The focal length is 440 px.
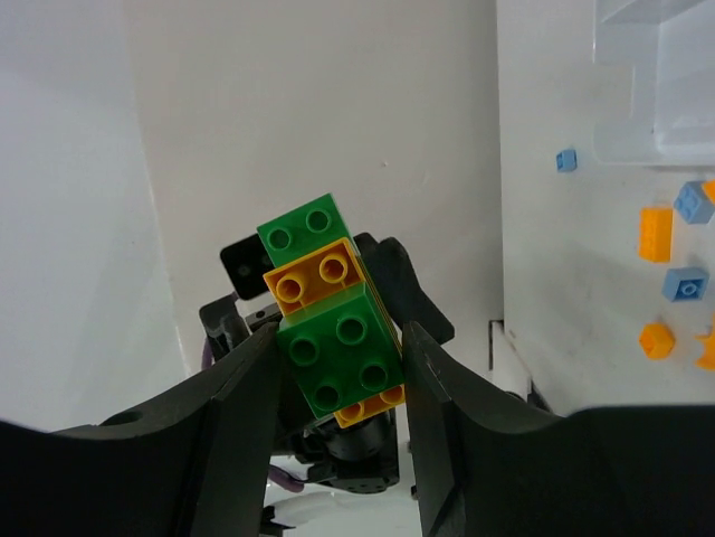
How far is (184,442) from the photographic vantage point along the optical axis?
2.55 inches

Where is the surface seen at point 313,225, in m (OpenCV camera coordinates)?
(-0.017, -0.017, 0.163)

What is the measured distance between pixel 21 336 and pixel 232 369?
36.83 inches

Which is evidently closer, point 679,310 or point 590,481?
point 590,481

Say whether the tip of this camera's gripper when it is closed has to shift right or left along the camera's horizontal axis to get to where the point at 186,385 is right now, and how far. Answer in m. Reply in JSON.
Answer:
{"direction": "left", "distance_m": 0.031}

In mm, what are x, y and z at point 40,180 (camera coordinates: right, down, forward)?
(-539, -153, 737)

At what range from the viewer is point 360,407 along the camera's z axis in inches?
5.94

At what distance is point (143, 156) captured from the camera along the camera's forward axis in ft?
2.266

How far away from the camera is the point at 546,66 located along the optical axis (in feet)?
1.380

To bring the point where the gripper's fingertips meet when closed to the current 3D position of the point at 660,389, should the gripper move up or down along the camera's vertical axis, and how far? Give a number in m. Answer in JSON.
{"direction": "down", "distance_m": 0.056}

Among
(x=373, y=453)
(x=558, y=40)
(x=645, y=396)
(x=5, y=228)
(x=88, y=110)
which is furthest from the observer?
(x=5, y=228)

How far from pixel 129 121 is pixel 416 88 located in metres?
0.463

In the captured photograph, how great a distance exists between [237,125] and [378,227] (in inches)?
10.61

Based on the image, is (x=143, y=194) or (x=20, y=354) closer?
(x=143, y=194)

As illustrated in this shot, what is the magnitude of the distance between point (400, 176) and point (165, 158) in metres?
0.370

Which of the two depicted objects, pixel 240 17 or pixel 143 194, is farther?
pixel 143 194

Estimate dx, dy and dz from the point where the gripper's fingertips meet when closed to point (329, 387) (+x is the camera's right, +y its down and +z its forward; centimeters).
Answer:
(-0.4, 1.6, -1.3)

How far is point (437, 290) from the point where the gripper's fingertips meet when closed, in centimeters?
60.6

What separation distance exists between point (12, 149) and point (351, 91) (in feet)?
1.871

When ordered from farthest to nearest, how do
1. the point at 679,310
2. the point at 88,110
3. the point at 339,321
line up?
1. the point at 88,110
2. the point at 679,310
3. the point at 339,321

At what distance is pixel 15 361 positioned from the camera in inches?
32.45

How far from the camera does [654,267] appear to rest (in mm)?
273

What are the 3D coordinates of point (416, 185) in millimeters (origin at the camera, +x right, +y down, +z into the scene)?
(89, -136, 697)

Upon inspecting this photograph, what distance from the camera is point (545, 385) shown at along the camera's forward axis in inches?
19.90

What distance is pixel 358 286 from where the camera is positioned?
143 millimetres

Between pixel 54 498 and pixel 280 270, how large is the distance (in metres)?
0.108

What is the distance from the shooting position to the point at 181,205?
0.707 m
